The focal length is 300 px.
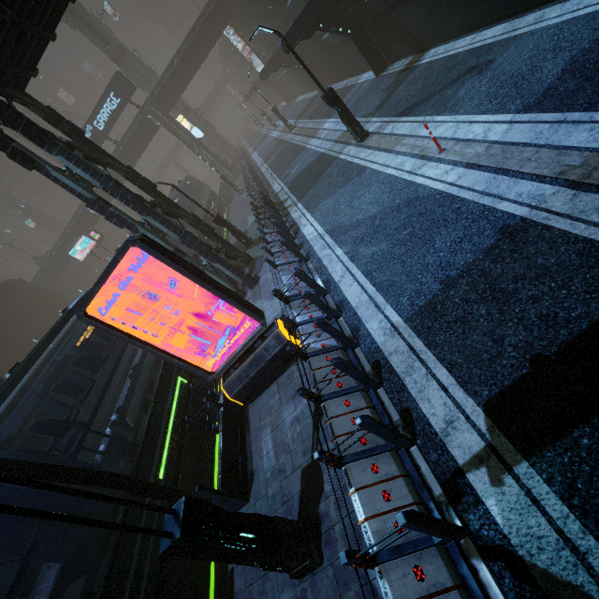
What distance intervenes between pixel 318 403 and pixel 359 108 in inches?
650

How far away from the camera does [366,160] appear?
38.8 ft

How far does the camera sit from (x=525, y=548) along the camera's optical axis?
10.6 ft

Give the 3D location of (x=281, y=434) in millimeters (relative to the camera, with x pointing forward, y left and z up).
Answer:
(6988, 426, -3156)

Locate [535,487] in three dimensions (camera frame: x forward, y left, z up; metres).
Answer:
(3.42, -2.70, -2.14)

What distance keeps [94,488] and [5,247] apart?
313 ft

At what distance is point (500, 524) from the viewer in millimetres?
3469

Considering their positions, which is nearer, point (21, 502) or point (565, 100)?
point (21, 502)

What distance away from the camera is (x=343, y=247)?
9.52 meters

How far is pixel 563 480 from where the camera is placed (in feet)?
10.8

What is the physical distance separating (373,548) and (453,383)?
2.53 meters

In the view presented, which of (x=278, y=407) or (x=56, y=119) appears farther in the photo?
(x=56, y=119)

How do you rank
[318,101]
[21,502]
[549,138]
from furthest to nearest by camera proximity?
[318,101] → [549,138] → [21,502]

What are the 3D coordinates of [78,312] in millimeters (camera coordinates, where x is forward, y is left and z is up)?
(6484, 4792, -274)

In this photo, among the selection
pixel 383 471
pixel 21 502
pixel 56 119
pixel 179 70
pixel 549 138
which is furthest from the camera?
pixel 179 70

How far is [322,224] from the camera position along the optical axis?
38.2ft

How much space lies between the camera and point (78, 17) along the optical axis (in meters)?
34.3

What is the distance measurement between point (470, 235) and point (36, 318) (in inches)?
1772

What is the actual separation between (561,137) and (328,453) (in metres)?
7.15

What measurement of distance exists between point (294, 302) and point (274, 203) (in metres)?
11.0

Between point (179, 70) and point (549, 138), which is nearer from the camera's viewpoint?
point (549, 138)

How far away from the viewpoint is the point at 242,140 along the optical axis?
2751 inches

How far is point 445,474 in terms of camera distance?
163 inches
